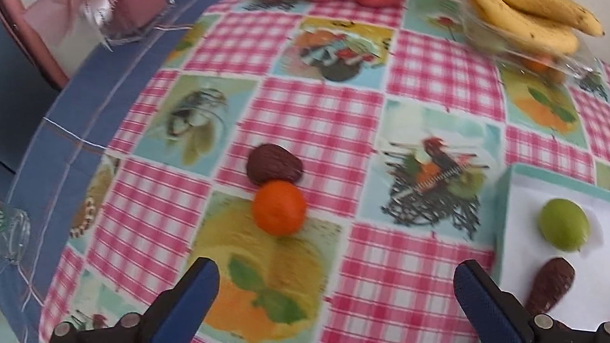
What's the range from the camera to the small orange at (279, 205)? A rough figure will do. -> It's about 0.18 metres away.
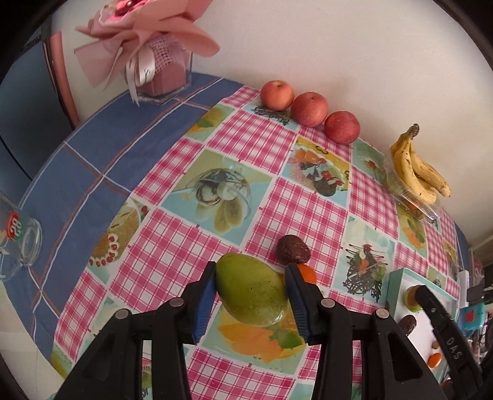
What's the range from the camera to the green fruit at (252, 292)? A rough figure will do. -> It's about 0.09 metres away.
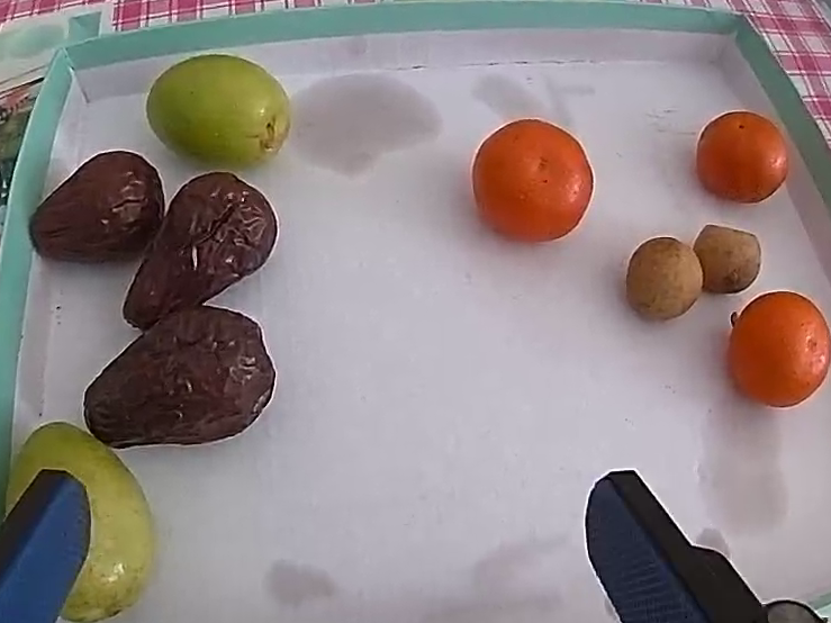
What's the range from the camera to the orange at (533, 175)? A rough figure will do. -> It's about 0.20 metres away.
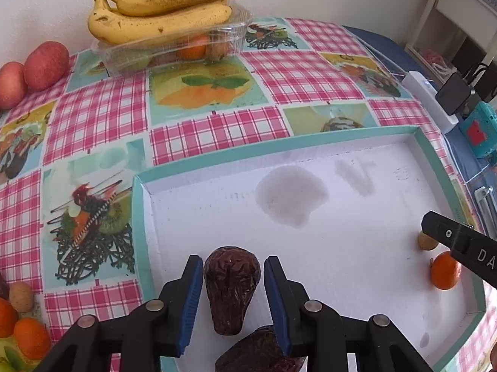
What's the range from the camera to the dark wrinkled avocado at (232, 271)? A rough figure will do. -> It's about 0.12 metres away.
